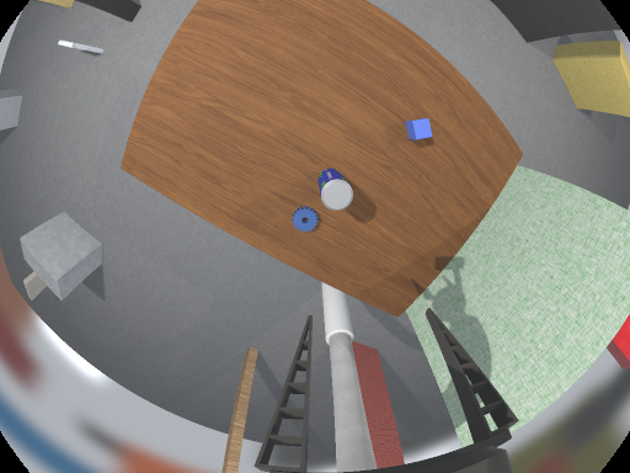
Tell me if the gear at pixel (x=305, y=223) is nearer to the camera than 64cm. Yes
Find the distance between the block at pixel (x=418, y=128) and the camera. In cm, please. 40.1cm
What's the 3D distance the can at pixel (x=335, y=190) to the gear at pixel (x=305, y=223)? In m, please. 0.164m
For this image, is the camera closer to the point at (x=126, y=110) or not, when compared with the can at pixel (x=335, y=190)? No
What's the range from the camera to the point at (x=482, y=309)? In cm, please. 48.7cm
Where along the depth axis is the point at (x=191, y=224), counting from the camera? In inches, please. 46.5in
